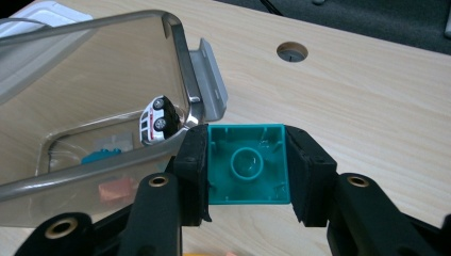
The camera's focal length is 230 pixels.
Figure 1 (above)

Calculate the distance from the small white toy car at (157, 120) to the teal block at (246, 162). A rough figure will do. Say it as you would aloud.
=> Nineteen centimetres.
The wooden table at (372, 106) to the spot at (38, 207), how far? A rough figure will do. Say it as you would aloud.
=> Thirty-nine centimetres.
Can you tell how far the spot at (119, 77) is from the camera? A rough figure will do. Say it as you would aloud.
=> Twenty-eight centimetres.
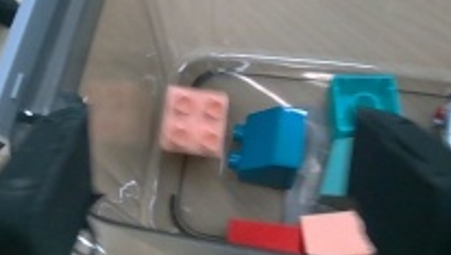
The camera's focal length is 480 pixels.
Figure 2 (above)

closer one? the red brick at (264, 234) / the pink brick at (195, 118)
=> The red brick.
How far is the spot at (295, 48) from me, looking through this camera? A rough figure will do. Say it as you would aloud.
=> Twenty-nine centimetres.
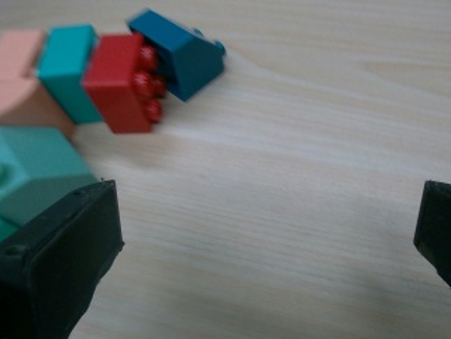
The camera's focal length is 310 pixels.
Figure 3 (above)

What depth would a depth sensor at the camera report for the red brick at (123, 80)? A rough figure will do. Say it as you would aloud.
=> Twelve centimetres.
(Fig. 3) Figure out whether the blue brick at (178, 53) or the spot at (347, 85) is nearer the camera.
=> The blue brick at (178, 53).
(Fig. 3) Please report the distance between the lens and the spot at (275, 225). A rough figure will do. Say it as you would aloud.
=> Twelve centimetres.
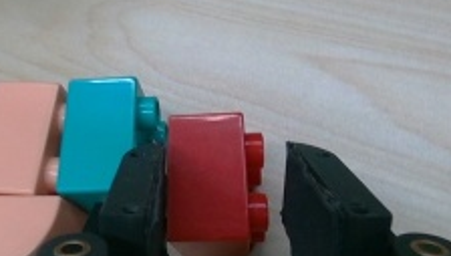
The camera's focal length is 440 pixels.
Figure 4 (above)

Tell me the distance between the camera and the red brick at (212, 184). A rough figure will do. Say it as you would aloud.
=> Nine centimetres.
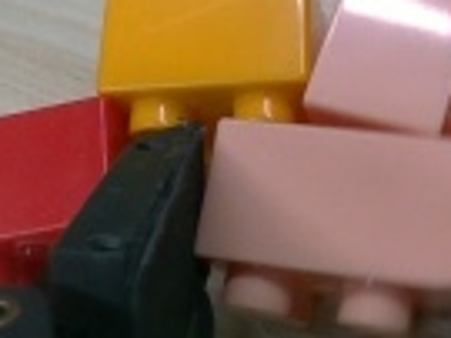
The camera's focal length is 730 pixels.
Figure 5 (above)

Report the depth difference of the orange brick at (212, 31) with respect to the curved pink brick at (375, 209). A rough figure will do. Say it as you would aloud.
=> Three centimetres.
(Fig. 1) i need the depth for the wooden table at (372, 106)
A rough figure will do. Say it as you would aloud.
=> Thirty-one centimetres.
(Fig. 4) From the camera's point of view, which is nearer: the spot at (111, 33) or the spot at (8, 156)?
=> The spot at (8, 156).
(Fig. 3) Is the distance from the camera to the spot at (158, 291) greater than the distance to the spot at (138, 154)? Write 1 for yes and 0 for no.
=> 0
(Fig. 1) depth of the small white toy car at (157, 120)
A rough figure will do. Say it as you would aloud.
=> Twenty-six centimetres.
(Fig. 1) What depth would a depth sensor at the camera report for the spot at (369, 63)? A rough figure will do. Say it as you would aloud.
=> Thirty-five centimetres.
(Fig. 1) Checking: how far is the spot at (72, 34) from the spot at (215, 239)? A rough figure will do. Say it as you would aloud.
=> Twenty-five centimetres.
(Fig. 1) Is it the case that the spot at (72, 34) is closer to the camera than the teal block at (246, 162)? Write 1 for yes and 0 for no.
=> 0
